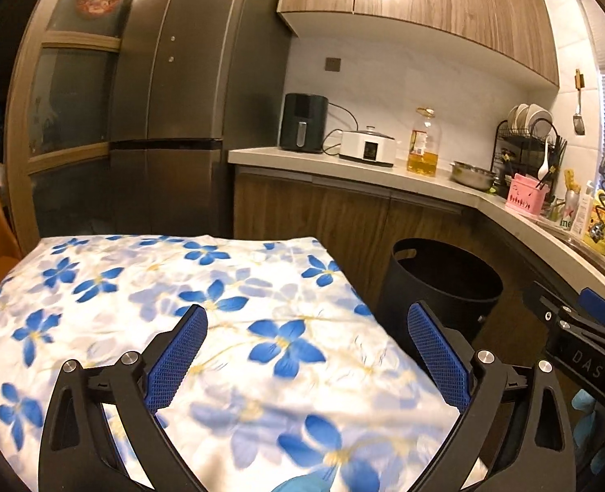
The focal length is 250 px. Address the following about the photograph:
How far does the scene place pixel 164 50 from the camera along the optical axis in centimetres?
66.6

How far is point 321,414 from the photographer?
204 millimetres

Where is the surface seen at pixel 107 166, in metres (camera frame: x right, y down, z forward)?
(-1.062, -0.416, 0.986)

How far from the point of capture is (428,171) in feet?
3.503

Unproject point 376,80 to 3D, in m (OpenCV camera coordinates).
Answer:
(0.414, -0.932, 1.139)

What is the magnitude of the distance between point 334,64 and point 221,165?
924 millimetres

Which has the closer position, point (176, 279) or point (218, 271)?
point (176, 279)

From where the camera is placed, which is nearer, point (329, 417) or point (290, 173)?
point (329, 417)

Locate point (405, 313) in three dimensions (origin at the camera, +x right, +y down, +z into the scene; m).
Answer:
(0.158, 0.105, 0.353)

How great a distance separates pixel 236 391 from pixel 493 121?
1709 millimetres

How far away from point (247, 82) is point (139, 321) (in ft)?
3.267

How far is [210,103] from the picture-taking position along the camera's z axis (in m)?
0.734

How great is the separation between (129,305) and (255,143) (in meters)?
1.012

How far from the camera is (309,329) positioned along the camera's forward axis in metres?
0.320

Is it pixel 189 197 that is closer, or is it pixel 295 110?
pixel 189 197

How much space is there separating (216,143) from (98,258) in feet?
2.043

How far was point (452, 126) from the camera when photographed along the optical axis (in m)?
1.124

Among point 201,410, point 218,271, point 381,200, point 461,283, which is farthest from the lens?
point 381,200

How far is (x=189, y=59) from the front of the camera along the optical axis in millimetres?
672

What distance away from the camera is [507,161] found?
2.254 feet

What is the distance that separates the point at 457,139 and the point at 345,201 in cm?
89.9

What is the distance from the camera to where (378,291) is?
3.315 feet

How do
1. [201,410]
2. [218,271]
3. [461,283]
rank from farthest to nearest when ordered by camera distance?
1. [461,283]
2. [218,271]
3. [201,410]
